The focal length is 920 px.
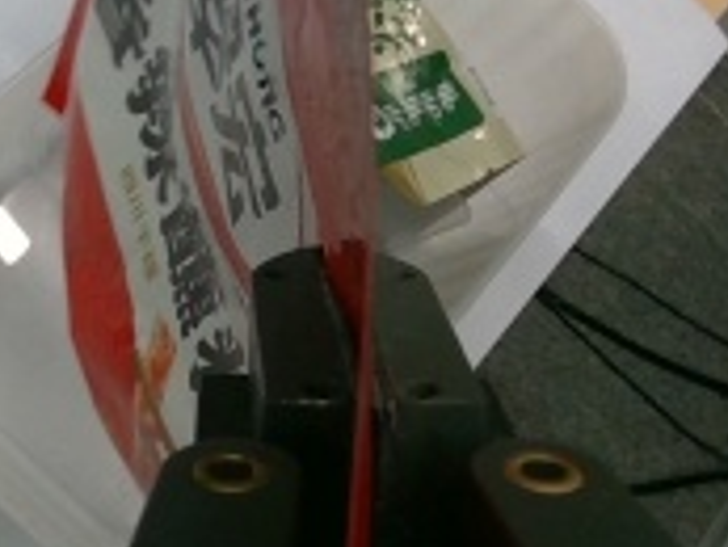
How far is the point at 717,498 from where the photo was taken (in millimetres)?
1160

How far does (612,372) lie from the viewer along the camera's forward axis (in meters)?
1.146

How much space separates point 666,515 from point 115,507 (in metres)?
0.958

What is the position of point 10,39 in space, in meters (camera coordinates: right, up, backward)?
(-0.130, 0.086, -0.323)

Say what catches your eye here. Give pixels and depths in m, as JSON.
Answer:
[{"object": "small green-labelled packet", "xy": [427, 94], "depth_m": 0.236}]

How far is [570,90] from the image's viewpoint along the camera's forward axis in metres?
0.326

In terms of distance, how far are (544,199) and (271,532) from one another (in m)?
0.238

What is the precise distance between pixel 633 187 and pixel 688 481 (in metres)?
0.368

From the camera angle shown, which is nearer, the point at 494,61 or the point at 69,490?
the point at 69,490

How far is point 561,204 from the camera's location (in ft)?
1.308

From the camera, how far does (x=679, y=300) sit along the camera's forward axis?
1204mm

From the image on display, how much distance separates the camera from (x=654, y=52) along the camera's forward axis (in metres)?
0.438

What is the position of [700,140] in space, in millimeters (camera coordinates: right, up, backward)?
(440, 176, -1269)

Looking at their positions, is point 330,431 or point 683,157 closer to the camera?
point 330,431

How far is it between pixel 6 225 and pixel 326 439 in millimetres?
261

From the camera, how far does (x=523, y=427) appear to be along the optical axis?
108.8cm

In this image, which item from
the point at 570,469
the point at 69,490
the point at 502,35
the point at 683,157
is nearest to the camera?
the point at 570,469

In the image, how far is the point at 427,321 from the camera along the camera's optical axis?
3.76 inches
